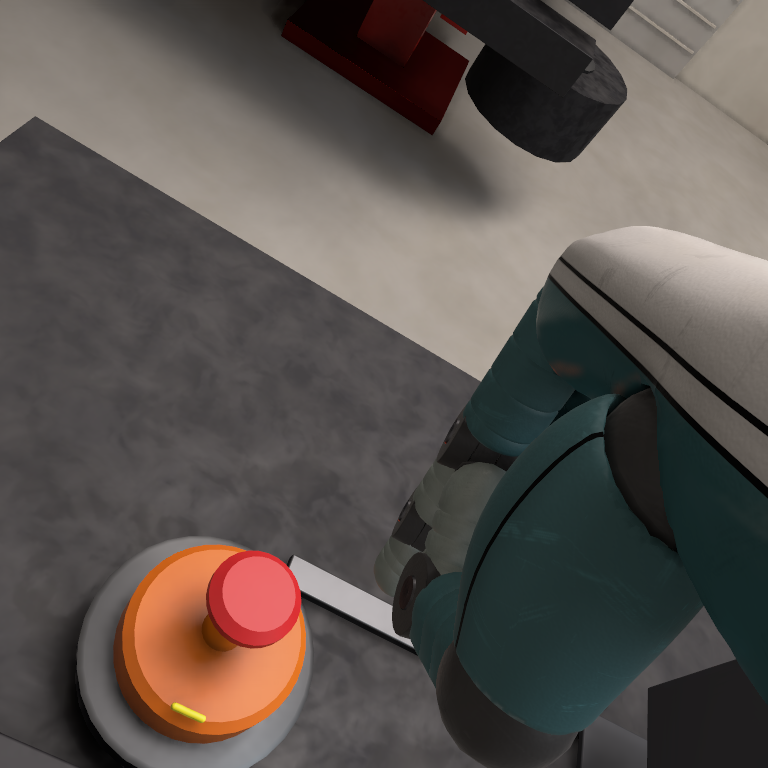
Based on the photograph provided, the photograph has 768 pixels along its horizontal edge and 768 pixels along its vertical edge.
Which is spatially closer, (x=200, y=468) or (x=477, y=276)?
(x=200, y=468)

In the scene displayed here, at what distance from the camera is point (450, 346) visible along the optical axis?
218.4cm

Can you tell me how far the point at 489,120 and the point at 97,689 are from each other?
2192 mm

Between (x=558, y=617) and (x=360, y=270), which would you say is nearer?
(x=558, y=617)

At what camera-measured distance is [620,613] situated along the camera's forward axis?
8.7 centimetres

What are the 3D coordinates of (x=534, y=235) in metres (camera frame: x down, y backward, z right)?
(-0.573, -2.771, 0.581)

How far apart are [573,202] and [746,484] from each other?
3202 mm

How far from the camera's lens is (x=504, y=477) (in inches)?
3.96

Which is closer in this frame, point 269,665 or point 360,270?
point 269,665

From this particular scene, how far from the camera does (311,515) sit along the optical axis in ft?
2.116

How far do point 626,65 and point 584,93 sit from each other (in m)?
2.583

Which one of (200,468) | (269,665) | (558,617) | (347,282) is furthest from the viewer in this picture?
(347,282)

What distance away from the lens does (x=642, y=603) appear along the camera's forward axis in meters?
0.086

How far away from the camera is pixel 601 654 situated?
0.090 metres

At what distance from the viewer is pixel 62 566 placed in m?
0.525

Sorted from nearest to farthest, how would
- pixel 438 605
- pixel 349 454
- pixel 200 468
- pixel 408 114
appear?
pixel 438 605 → pixel 200 468 → pixel 349 454 → pixel 408 114

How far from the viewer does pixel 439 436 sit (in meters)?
0.771

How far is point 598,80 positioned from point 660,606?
8.223 ft

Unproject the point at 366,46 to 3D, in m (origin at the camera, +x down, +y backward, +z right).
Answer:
(-1.328, -2.825, -0.069)

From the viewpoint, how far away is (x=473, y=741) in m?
0.104

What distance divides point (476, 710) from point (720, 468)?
5.5 cm

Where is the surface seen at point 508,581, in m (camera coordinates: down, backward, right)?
(0.026, -0.094, 0.016)

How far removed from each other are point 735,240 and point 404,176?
2.038 metres
